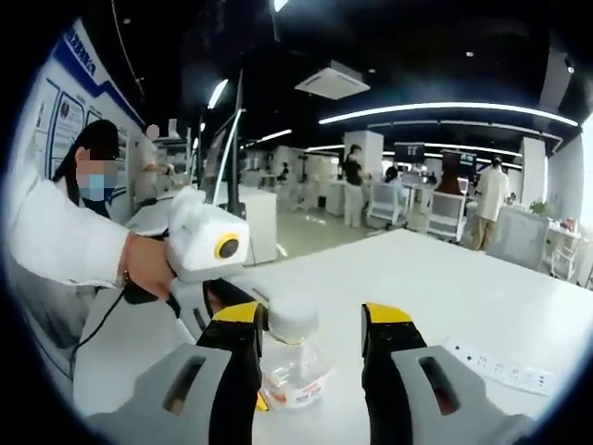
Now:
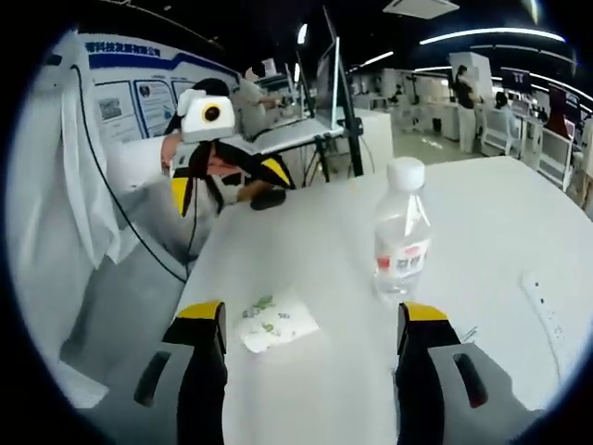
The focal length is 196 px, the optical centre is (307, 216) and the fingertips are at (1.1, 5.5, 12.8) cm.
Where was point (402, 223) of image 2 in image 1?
[297, 370]
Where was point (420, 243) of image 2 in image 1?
[318, 379]
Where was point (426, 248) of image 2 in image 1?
[327, 378]
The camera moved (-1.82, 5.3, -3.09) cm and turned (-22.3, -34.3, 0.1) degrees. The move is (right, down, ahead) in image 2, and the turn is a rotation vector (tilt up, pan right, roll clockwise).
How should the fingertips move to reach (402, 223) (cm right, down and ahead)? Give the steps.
Match in image 1: (297, 370)
Lens distortion: too large to triangulate
Depth by eye ≈ 15.2 cm
Right of the camera ≈ 8.0 cm
Down from the camera ≈ 0.6 cm
Offset = (right, down, depth) − fingertips = (8.0, 0.6, 15.2) − (1.1, 5.5, 12.8) = (6.9, -4.9, 2.4) cm
If I closed now, would that point be between the fingertips? no
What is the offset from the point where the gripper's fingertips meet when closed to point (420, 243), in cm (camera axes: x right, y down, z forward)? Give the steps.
Match in image 1: (318, 379)
Lens distortion: too large to triangulate
Depth by eye ≈ 15.3 cm
Right of the camera ≈ 10.0 cm
Down from the camera ≈ 2.4 cm
Offset = (right, down, depth) − fingertips = (10.0, 2.4, 15.3) − (1.1, 5.5, 12.8) = (8.9, -3.1, 2.5) cm
If I closed now, would that point be between the fingertips? no
